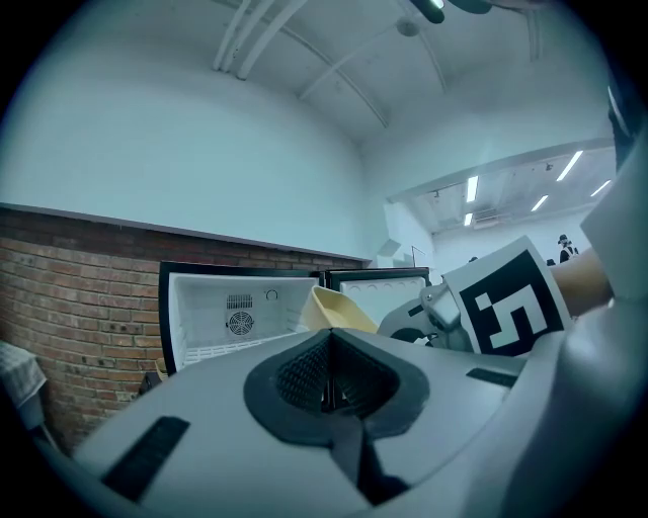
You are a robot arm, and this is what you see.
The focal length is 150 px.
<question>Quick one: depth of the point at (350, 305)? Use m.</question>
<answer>approx. 0.260m</answer>
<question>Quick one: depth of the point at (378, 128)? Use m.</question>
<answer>approx. 1.760m</answer>
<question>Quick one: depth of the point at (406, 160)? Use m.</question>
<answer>approx. 1.555m</answer>
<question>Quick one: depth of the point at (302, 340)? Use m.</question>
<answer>approx. 0.087m</answer>
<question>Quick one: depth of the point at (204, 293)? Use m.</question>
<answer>approx. 0.413m</answer>
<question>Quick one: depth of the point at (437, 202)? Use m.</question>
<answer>approx. 3.335m</answer>
